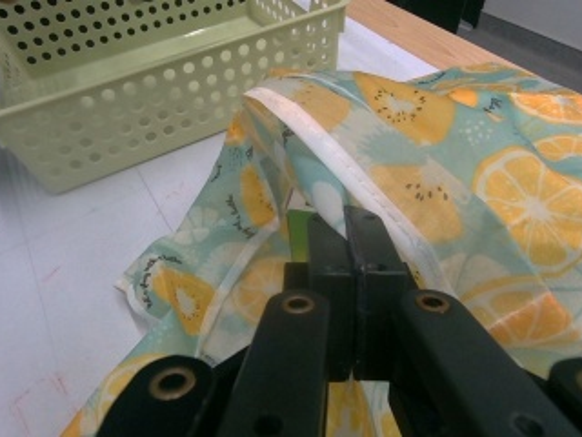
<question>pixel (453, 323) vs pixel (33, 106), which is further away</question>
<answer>pixel (33, 106)</answer>
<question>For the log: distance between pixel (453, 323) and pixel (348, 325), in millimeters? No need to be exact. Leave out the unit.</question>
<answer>22</answer>
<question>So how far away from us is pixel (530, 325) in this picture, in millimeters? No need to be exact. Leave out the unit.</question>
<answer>113</answer>
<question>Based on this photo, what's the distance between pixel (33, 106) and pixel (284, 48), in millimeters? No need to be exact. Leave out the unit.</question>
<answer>187</answer>
